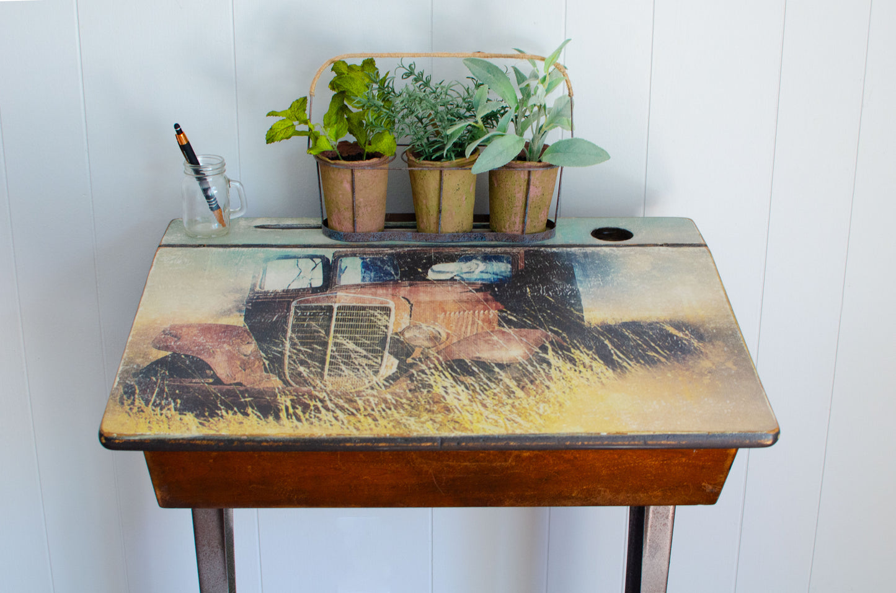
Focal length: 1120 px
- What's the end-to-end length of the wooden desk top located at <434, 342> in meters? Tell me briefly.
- Best guess, 0.63 m.
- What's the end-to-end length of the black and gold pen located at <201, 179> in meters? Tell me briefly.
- Best guess, 0.13 m.
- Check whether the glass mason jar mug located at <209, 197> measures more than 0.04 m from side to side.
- Yes.
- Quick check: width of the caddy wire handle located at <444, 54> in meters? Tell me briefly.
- 0.29 m
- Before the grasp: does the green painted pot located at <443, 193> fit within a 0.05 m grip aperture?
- No.
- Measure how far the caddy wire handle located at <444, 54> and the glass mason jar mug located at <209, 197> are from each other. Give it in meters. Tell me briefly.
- 0.31 m or so.
